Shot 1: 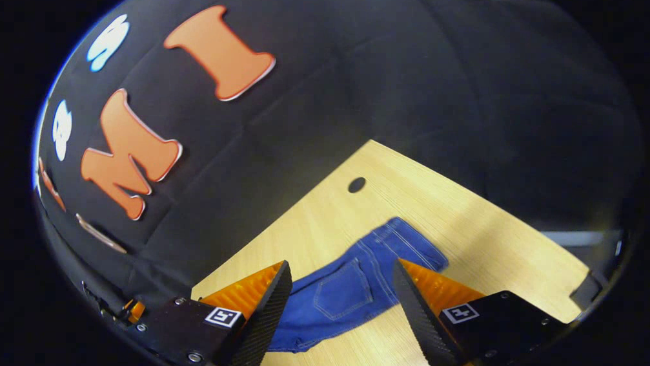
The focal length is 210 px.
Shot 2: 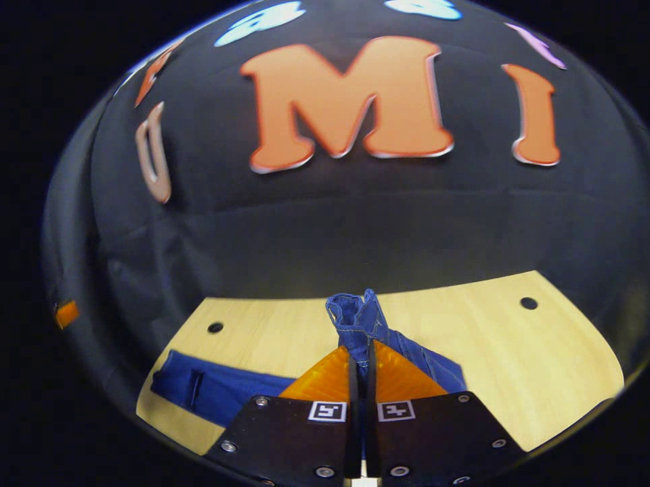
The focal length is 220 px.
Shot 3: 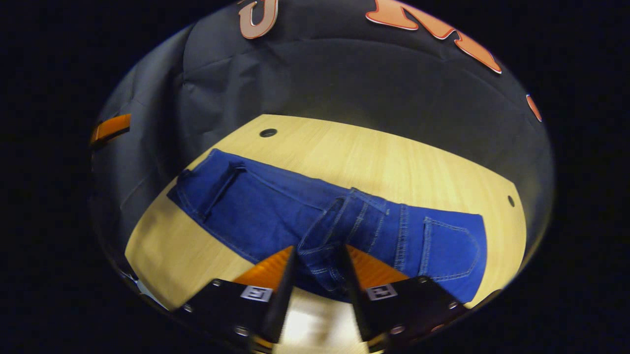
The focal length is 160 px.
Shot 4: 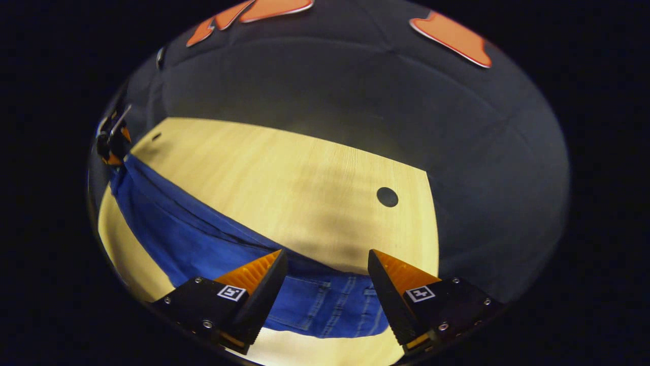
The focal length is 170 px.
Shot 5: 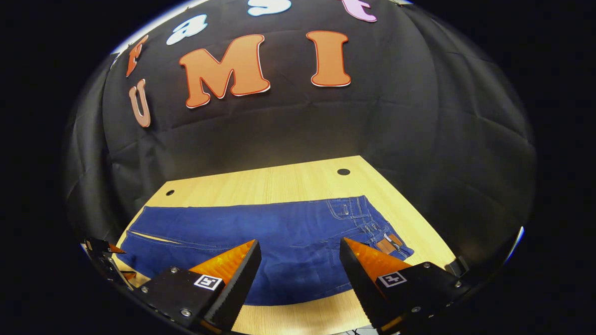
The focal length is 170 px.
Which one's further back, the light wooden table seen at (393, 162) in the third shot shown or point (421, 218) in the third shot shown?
The light wooden table seen at (393, 162) in the third shot shown
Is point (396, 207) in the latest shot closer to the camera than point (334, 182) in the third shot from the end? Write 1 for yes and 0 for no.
0
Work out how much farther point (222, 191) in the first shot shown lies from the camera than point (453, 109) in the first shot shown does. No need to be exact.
Approximately 3 inches
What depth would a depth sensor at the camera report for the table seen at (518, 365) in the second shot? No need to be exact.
Approximately 6 inches
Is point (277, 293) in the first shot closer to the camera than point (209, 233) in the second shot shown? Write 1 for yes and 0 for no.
1
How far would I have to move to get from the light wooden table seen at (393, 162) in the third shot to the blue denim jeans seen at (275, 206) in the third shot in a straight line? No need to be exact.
Approximately 11 inches
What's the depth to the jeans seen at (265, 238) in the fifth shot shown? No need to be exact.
Approximately 13 inches
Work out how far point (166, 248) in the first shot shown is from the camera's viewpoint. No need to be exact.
Approximately 18 inches
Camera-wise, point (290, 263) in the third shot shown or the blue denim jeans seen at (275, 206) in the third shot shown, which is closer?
Point (290, 263) in the third shot shown
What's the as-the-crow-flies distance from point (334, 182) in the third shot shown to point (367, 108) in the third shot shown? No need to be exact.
Approximately 11 inches
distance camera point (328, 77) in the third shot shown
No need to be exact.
Approximately 14 inches
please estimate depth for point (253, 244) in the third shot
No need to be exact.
Approximately 8 inches
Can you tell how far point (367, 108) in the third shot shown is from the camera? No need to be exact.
Approximately 16 inches
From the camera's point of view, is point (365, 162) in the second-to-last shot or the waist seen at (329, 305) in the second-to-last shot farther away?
Point (365, 162) in the second-to-last shot
